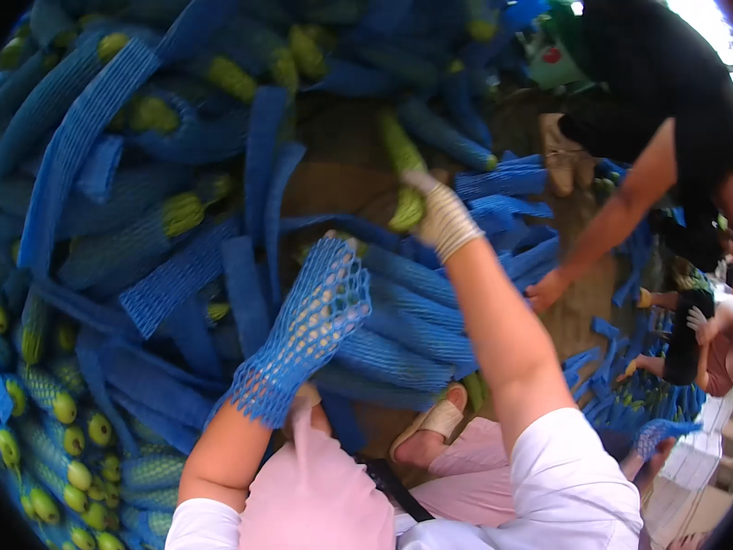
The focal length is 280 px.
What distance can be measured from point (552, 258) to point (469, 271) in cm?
42.4

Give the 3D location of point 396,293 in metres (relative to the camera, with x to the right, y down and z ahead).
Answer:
(0.049, 0.030, 0.456)

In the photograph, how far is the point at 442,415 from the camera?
21.50 inches

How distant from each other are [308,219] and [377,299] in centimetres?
16.9

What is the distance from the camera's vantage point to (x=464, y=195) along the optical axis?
0.536 m

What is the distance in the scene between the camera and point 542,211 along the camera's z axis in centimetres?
56.3

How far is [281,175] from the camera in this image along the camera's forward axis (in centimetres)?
35.5

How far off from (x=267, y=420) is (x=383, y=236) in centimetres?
35.8

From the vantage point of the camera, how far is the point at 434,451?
1.602ft

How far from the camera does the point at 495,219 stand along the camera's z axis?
0.502m

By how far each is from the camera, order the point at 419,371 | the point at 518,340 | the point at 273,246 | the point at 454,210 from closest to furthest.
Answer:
the point at 518,340 → the point at 454,210 → the point at 273,246 → the point at 419,371

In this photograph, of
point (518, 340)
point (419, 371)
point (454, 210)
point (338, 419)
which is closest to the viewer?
point (518, 340)

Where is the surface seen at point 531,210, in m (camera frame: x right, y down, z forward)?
(0.374, -0.145, 0.550)

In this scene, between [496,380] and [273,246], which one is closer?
[496,380]

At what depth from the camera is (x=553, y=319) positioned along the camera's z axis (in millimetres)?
675

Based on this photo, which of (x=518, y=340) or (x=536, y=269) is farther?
(x=536, y=269)

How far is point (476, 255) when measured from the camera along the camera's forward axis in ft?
1.037

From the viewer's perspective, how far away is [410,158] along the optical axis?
0.383m

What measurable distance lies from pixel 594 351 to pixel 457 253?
2.849 feet

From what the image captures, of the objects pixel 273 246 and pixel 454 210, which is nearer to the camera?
pixel 454 210

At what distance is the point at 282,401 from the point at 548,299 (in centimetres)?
60.1

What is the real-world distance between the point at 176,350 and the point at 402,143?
47.7 cm

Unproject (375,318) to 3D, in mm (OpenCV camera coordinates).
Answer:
(13, 66, 422)
